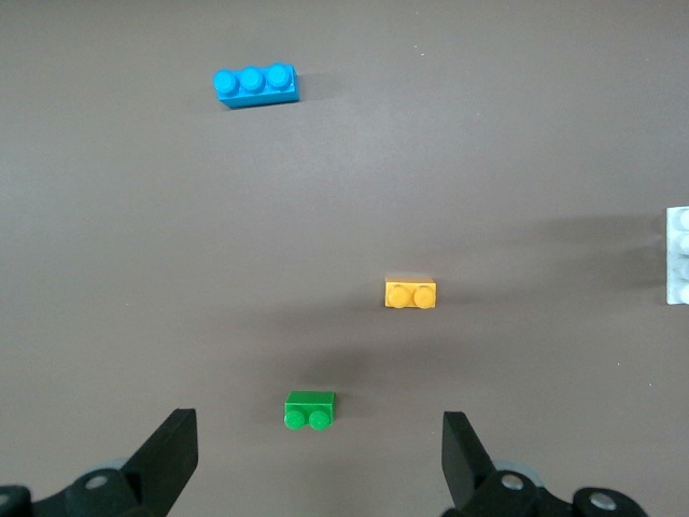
Does the blue brick seen at (250, 86) appear to the left or to the right of the yellow block seen at (403, 291) in the frame?
(A) right (B) left
B
The yellow block seen at (403, 291) is the goal: which vertical direction on screen gets the blue brick seen at (250, 86) there?
(A) up (B) down
B
Does shifting the gripper leftward increase its distance from the green brick seen at (312, 408)?
(A) Yes (B) No
B
To reach the green brick seen at (312, 408), which vertical direction in the picture must the yellow block seen at (403, 291) travel?
(A) down (B) up
A
